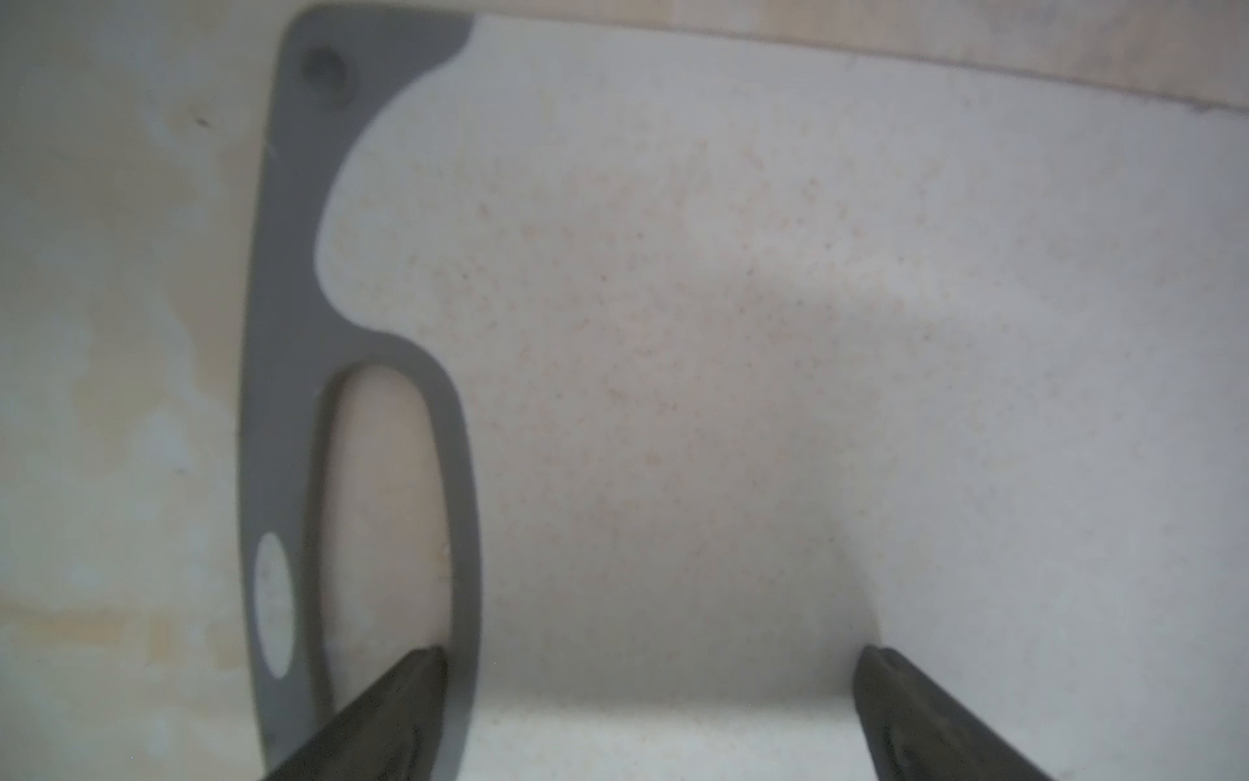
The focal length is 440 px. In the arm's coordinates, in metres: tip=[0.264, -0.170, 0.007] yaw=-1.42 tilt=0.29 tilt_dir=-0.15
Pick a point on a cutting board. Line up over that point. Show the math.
Cutting board: at (743, 339)
Going straight down, the gripper lands at: (637, 654)
Offset right in the picture ≈ 0.020 m
Offset up in the picture ≈ 0.064 m
Picture right, in the arm's axes = (cos(yaw), sin(yaw)) = (cos(-1.42), sin(-1.42)) = (0.150, -0.989)
Picture up, in the arm's axes = (-sin(yaw), cos(yaw)) = (0.989, 0.150)
Move = offset right · picture right + offset up · picture up = 0.020 · (0.150, -0.989) + 0.064 · (0.989, 0.150) = (0.066, -0.010) m
Goal = tip + move = (0.264, -0.170) + (0.066, -0.010) = (0.330, -0.180) m
Length of the move = √(0.066² + (-0.010)²) = 0.067 m
Lined up to begin with (within 0.02 m)? 0.067 ≥ 0.02, so no
